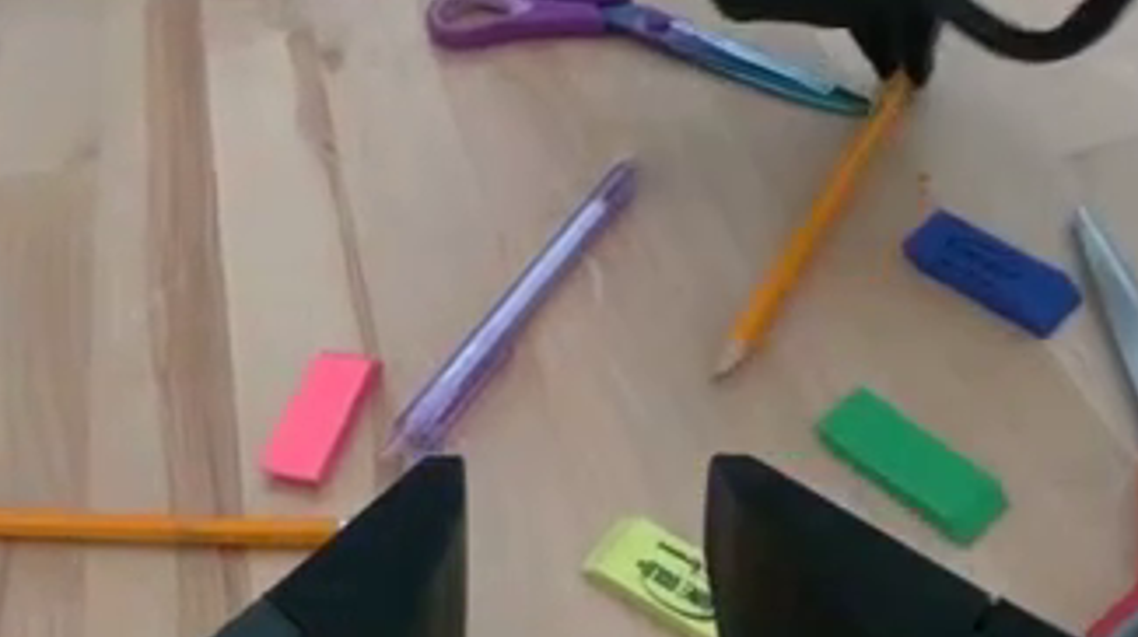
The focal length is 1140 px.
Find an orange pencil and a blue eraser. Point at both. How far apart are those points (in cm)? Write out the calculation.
Orange pencil: pixel (807, 229), depth ≈ 35.9 cm
Blue eraser: pixel (989, 271), depth ≈ 33.6 cm
Difference in the image plane ≈ 5.0 cm
Depth difference = 35.9 − 33.6 = 2.3 cm
Distance = √(difference in the image plane² + depth difference²) = √(5.0² + 2.3²) = 5.5 cm
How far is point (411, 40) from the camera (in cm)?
46.7
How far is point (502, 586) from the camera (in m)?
0.296
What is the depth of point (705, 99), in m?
0.415
